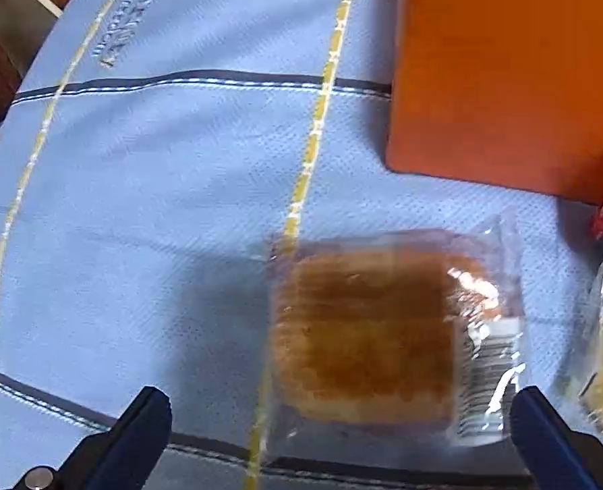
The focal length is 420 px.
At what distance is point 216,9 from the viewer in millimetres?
205

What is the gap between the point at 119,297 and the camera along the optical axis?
6.69 inches

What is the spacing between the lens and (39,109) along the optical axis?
20.7 cm

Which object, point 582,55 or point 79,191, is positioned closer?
point 582,55

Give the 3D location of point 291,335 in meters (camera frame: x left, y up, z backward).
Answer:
(0.003, -0.027, -0.122)

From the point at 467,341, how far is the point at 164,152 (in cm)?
15.1

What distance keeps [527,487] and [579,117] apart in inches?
5.43

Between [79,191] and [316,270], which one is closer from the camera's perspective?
[316,270]

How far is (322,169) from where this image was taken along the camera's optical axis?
17.2 centimetres

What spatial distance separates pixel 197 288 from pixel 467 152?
0.117 m

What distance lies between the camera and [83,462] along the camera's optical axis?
6.9 centimetres

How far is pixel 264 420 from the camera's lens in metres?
0.150

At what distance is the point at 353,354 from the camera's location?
0.383 ft

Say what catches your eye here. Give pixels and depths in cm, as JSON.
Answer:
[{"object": "blue tablecloth", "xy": [156, 169], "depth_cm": 18.3}]

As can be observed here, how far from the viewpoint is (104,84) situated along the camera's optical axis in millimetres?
202

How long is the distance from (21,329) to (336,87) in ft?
0.636

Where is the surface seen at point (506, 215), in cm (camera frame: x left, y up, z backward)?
(-8.4, 1.3, -15.7)
